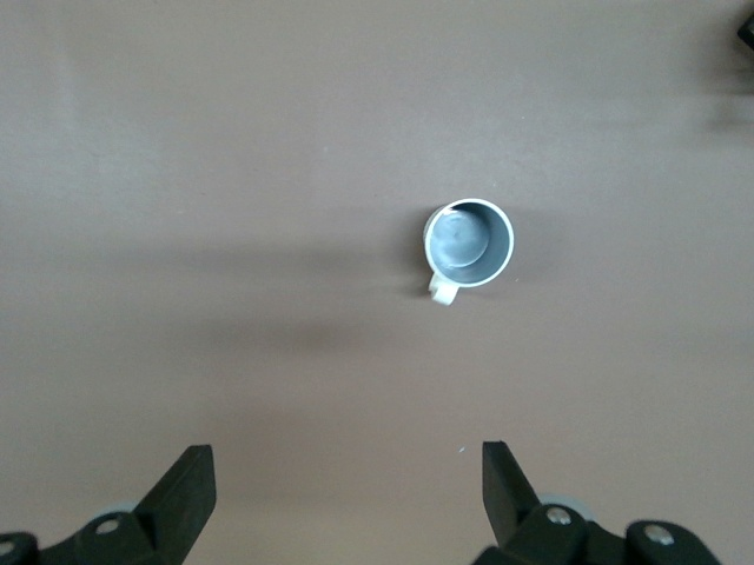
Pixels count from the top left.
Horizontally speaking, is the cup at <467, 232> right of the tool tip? Yep
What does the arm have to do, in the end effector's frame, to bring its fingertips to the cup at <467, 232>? 0.113m to the right, 0.077m up, 0.362m forward
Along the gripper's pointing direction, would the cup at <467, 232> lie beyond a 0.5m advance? Nope
